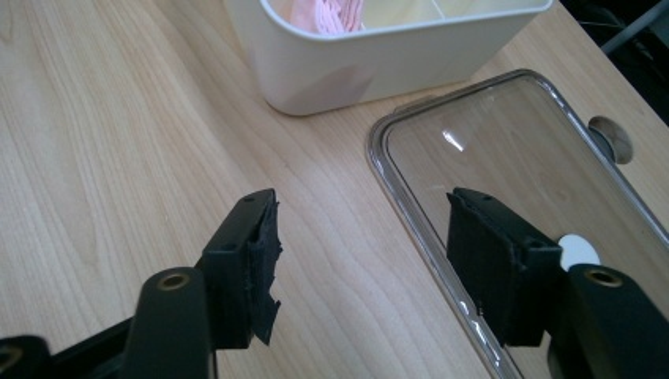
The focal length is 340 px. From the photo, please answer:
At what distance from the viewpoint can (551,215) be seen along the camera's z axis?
255 mm

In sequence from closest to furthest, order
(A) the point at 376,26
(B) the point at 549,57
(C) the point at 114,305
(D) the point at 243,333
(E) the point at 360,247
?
(D) the point at 243,333 → (C) the point at 114,305 → (E) the point at 360,247 → (A) the point at 376,26 → (B) the point at 549,57

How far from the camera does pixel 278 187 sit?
0.21 m

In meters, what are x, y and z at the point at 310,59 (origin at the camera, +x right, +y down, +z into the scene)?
(-0.012, -0.065, 0.170)

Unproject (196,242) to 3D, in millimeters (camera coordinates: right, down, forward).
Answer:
(-74, 28, 184)

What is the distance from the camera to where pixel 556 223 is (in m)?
0.25

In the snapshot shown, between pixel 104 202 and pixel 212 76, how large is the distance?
101 mm

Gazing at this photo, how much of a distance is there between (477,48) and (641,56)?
202.1 centimetres

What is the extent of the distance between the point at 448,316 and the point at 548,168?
15.3cm

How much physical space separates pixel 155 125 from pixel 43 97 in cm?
6.0

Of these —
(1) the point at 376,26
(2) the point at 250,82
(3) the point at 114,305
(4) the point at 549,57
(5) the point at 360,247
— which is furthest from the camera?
(4) the point at 549,57

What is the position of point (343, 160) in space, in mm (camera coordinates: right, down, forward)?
(6, -19, 226)

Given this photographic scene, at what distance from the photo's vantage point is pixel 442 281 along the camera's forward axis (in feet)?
0.70

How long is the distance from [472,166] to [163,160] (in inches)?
8.16

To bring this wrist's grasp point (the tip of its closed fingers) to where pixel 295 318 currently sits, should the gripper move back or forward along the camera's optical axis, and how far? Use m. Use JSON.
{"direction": "forward", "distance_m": 0.071}

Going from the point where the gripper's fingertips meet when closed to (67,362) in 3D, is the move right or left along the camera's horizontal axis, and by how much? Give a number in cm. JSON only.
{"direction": "left", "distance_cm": 5.4}

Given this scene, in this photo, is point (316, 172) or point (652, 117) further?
point (652, 117)

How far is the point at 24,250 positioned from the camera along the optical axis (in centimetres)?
16.2

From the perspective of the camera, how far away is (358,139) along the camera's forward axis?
0.771 feet

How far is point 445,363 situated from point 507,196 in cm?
12.6

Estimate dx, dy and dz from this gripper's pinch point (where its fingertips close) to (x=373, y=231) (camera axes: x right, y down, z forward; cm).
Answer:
(1.5, 1.9, 10.1)

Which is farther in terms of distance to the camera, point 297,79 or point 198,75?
point 198,75

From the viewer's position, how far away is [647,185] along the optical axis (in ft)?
0.99

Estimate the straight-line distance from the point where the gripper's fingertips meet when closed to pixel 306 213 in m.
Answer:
0.10

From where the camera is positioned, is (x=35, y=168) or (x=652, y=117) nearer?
(x=35, y=168)

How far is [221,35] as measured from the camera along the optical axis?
0.24 metres

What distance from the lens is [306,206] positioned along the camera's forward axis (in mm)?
208
